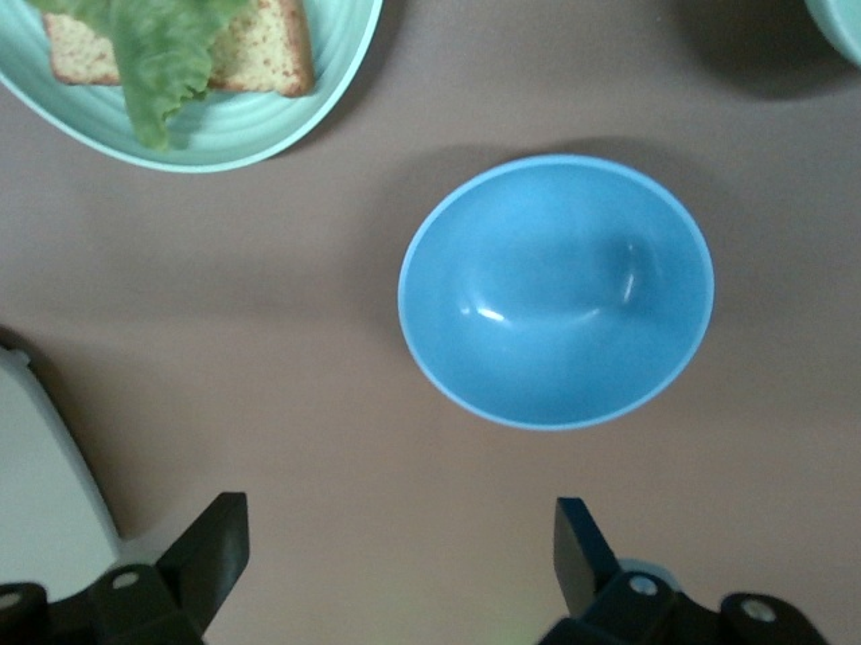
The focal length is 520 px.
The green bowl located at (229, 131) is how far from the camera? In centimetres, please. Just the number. 24.7
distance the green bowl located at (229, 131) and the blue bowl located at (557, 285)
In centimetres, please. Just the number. 17.9
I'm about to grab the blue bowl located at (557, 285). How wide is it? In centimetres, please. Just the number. 13.4
